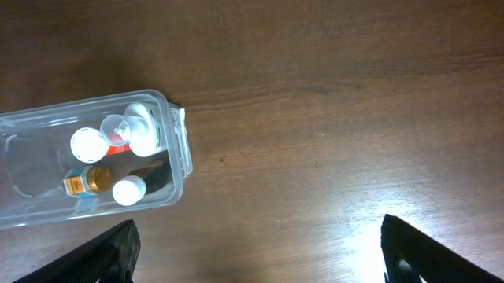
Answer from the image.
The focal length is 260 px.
axial distance tip to the round cap seen at [128, 189]:
15.6 cm
the round cap seen at [128, 189] side-to-side offset:
Left 13.2 cm
